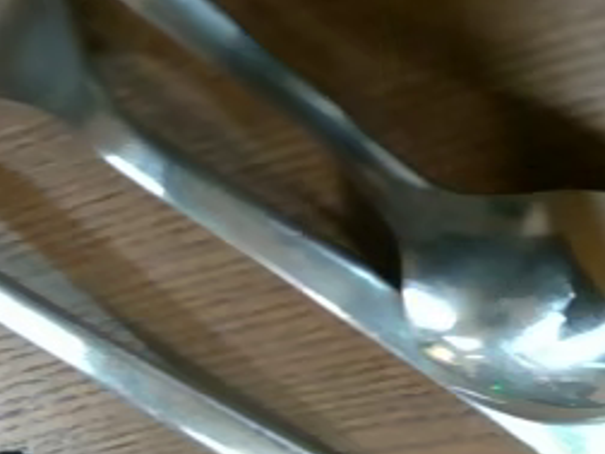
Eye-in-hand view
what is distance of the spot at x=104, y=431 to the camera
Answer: 14.9 cm
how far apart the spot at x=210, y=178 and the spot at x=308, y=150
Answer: 1.5 cm
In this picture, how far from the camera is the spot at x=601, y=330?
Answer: 10.9 cm
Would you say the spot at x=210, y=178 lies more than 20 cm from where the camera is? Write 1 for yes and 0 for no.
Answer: 0
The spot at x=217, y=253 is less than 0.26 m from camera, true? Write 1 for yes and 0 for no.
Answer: 1
